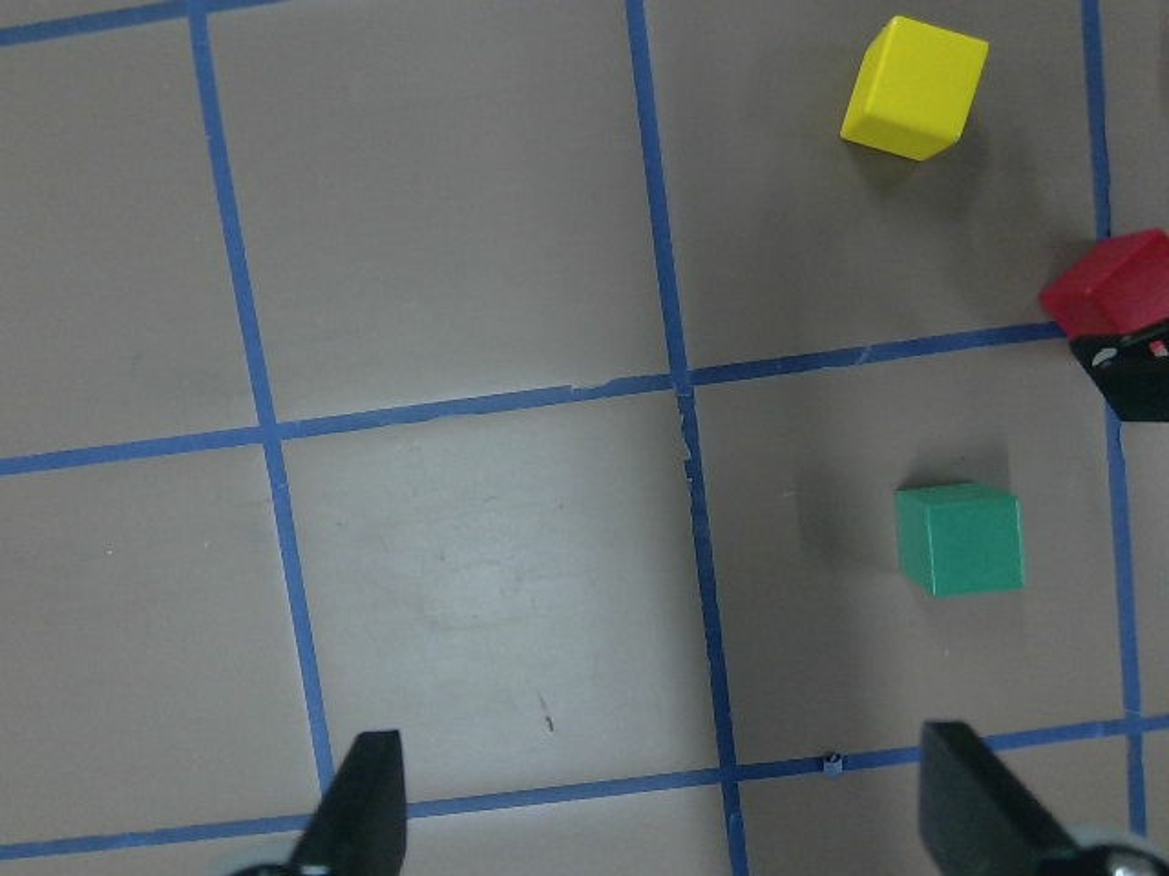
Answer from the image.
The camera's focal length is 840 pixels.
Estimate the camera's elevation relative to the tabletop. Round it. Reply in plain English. It's 0.49 m up.
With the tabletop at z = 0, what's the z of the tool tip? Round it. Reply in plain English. The drop is 0.33 m.
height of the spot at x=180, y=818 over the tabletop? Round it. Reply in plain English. Its height is 0.00 m.
